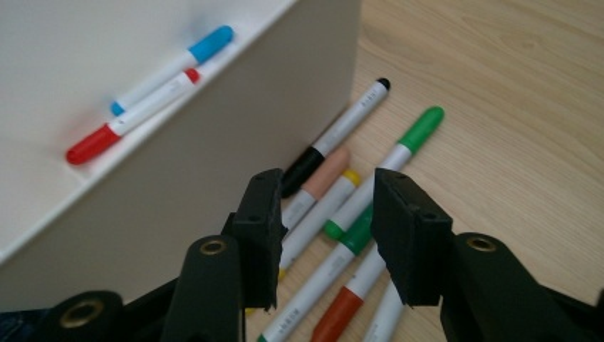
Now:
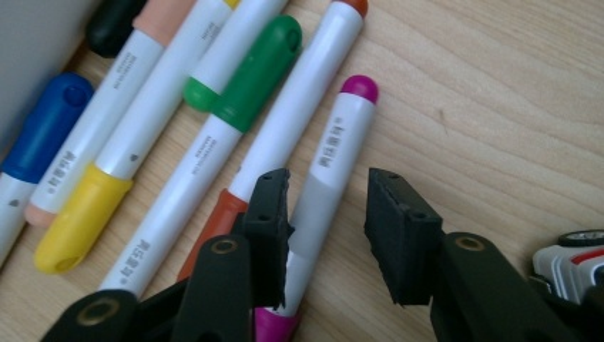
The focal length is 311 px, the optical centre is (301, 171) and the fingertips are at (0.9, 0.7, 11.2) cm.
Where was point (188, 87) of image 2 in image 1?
[327, 224]
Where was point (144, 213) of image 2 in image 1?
[292, 293]
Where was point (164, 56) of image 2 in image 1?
[316, 205]
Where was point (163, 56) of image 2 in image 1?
[315, 205]
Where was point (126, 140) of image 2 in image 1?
[291, 250]
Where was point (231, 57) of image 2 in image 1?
[354, 213]
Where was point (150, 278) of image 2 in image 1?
[289, 333]
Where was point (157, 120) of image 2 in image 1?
[307, 239]
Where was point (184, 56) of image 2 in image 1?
[327, 208]
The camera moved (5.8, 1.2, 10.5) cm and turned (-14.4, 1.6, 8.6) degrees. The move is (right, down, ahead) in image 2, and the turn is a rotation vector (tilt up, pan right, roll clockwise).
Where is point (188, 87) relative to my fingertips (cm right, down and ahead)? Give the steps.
In image 1: (327, 224)
Lens distortion: small
With the camera's turn undone = (327, 224) rotated by (14.4, -1.6, -8.6) degrees = (320, 142)
Disparity in x = 320 - 188 = 132 px
Pixels from centre = 320 - 301 = 19 px
Depth = (focal length * move right - pixels from centre * move ahead) / disparity = (311 * 5.8 - 19 * 10.5) / 132 = (1803.8 - 199.5) / 132 = 1604.3 / 132 = 12.2 cm
Right of the camera = (x - centre x) * depth / focal length = (188 - 301) * 12.2 / 311 = -4.4 cm
Down from the camera = (y - centre y) * depth / focal length = (87 - 171) * 12.2 / 311 = -3.3 cm
From the fingertips = (right, down, depth) - fingertips = (-4.4, -3.3, 12.2) - (0.9, 0.7, 11.2) = (-5.3, -4.0, 1.0) cm
Would the fingertips close on that exact spot? no
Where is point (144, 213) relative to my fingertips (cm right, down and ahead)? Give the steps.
In image 1: (292, 293)
Lens distortion: small
With the camera's turn undone = (292, 293) rotated by (14.4, -1.6, -8.6) degrees = (296, 210)
Disparity in x = 296 - 144 = 152 px
Pixels from centre = 296 - 301 = -5 px
Depth = (focal length * move right - pixels from centre * move ahead) / disparity = (311 * 5.8 - (-5) * 10.5) / 152 = (1803.8 - (-52.5)) / 152 = 1856.3 / 152 = 12.2 cm
Right of the camera = (x - centre x) * depth / focal length = (144 - 301) * 12.2 / 311 = -6.2 cm
Down from the camera = (y - centre y) * depth / focal length = (213 - 171) * 12.2 / 311 = 1.6 cm
From the fingertips = (right, down, depth) - fingertips = (-6.2, 1.6, 12.2) - (0.9, 0.7, 11.2) = (-7.1, 0.9, 1.0) cm
Would the fingertips close on that exact spot? no
